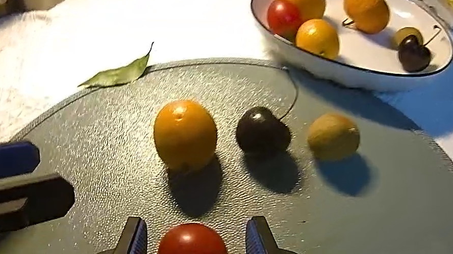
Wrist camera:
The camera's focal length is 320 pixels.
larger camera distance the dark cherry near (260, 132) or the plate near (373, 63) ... The plate
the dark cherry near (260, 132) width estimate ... 2.6 centimetres
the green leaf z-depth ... 22.9 centimetres
